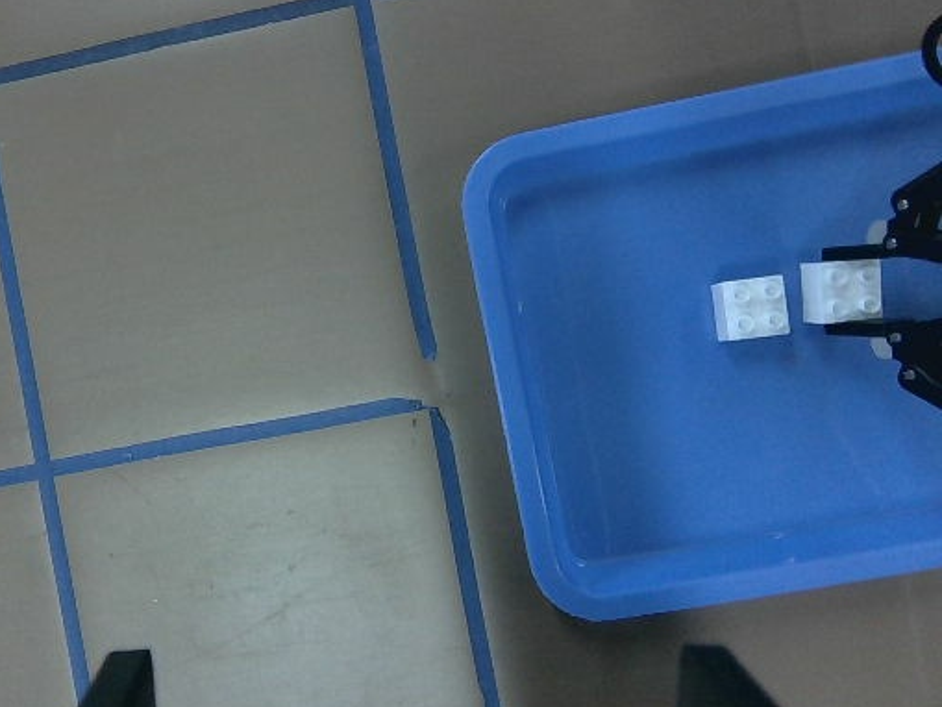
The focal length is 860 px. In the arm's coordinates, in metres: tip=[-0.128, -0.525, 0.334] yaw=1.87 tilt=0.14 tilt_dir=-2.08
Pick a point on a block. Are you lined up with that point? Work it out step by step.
Block: pixel (750, 304)
Going straight down, the gripper lands at: (435, 445)
Error right in the image: about 0.171 m
Error up in the image: about 0.078 m
Image right, in the arm's axes = (cos(yaw), sin(yaw)) = (cos(1.87), sin(1.87)) = (-0.295, 0.956)
Image up, in the arm's axes = (-sin(yaw), cos(yaw)) = (-0.956, -0.295)
Move = error right * image right + error up * image up = 0.171 * (-0.295, 0.956) + 0.078 * (-0.956, -0.295) = (-0.125, 0.140) m
Target = tip + move = (-0.128, -0.525) + (-0.125, 0.140) = (-0.253, -0.385) m
Length of the move = sqrt((-0.125)^2 + 0.140^2) = 0.188 m
Lined up (within 0.02 m)? 0.188 >= 0.02, so no
